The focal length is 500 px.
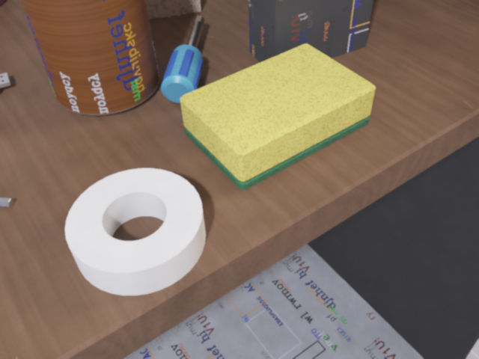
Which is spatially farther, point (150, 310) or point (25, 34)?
point (25, 34)

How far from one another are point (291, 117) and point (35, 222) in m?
0.152

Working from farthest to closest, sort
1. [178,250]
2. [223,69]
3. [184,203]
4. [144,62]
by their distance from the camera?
1. [223,69]
2. [144,62]
3. [184,203]
4. [178,250]

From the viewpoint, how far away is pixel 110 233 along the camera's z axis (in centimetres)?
25.8

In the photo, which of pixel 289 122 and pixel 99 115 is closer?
pixel 289 122

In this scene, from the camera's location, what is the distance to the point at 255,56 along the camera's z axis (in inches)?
14.81

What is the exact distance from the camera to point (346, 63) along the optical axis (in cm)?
36.9

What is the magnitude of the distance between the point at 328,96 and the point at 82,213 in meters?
0.152

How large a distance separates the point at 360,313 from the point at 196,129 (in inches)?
35.87

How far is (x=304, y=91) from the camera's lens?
295 mm

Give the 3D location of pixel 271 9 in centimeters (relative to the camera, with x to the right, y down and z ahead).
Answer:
(2.1, -11.2, 32.7)

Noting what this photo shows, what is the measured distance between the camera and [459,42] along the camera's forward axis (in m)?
0.383

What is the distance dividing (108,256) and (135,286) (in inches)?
0.72

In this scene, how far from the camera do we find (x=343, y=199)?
0.283 m

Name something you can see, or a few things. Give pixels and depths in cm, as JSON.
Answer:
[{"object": "screwdriver", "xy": [184, 66], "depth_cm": 33.0}]

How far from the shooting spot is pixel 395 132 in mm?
311

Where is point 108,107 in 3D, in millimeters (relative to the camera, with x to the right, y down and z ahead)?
(-86, -47, 325)

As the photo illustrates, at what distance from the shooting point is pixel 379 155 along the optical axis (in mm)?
297
